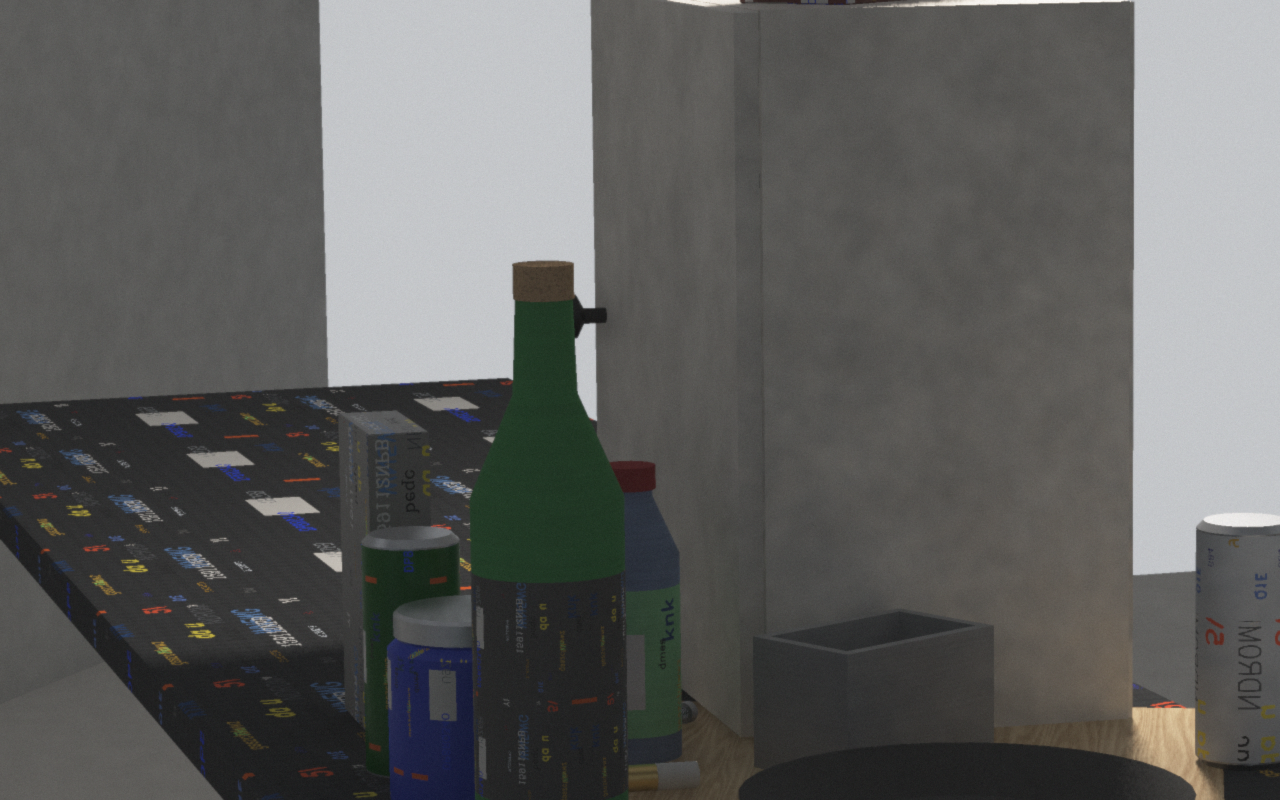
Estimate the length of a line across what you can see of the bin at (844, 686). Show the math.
True size ≈ 13.5 cm
Endpoints: (753, 698), (993, 669)
Size in pixels = √((993 − 753)² + (698 − 669)²) = 242 px
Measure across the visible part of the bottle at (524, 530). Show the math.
True size ≈ 7.5 cm
Endpoints: (470, 532), (624, 529)
Size in pixels = √((624 − 470)² + (532 − 529)²) = 154 px
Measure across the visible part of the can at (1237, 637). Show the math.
True size ≈ 13.9 cm
Endpoints: (1237, 513), (1237, 770)
Size in pixels = 770 − 513 = 257 px
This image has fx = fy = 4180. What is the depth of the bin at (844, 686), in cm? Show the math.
Depth = focal length × true size ÷ size in pixels = 4180 × 13.5 ÷ 242 = 233.2 cm
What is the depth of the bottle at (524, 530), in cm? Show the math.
Depth = focal length × true size ÷ size in pixels = 4180 × 7.5 ÷ 154 = 203.6 cm
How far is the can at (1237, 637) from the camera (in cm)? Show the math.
Depth = focal length × true size ÷ size in pixels = 4180 × 13.9 ÷ 257 = 226.1 cm
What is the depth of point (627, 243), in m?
2.57
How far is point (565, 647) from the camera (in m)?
2.02
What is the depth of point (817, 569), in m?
2.34
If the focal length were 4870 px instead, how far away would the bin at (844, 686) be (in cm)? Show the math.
Depth = focal length × true size ÷ size in pixels = 4870 × 13.5 ÷ 242 = 271.7 cm
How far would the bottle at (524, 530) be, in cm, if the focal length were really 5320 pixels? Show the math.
Depth = focal length × true size ÷ size in pixels = 5320 × 7.5 ÷ 154 = 259.1 cm
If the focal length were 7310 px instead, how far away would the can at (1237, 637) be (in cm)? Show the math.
Depth = focal length × true size ÷ size in pixels = 7310 × 13.9 ÷ 257 = 395.4 cm
